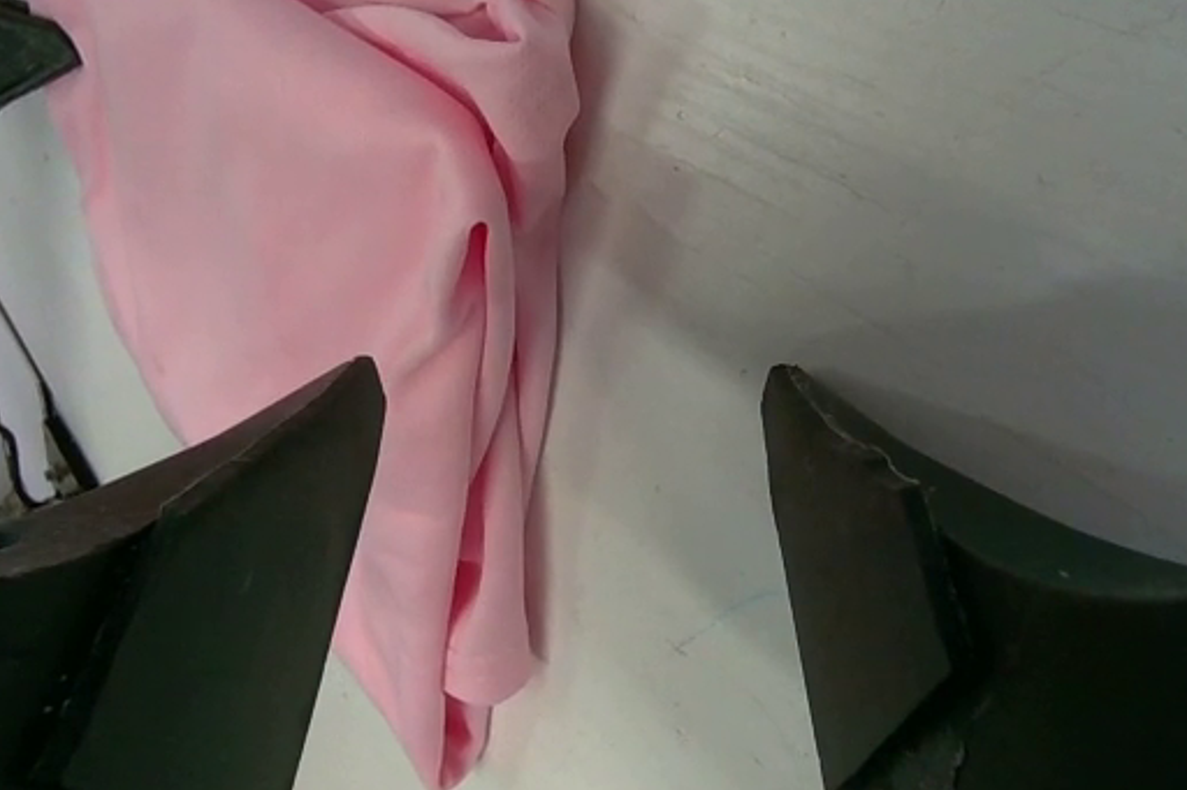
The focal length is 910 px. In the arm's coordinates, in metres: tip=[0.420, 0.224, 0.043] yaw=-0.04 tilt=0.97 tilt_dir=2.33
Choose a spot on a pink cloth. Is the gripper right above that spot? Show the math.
Pink cloth: at (314, 119)
Going straight down, the gripper lands at: (672, 352)
Offset right in the picture ≈ -0.081 m
Offset up in the picture ≈ 0.037 m
Picture right, in the arm's axes = (cos(yaw), sin(yaw)) = (cos(-0.04), sin(-0.04)) = (0.999, -0.040)
Picture up, in the arm's axes = (-sin(yaw), cos(yaw)) = (0.040, 0.999)
Move = offset right × picture right + offset up × picture up = -0.081 × (0.999, -0.040) + 0.037 × (0.040, 0.999) = (-0.079, 0.040) m
Target = tip + move = (0.420, 0.224) + (-0.079, 0.040) = (0.341, 0.264) m
Length of the move = √((-0.079)² + 0.040²) = 0.089 m
Lined up (within 0.02 m)? 0.089 ≥ 0.02, so no
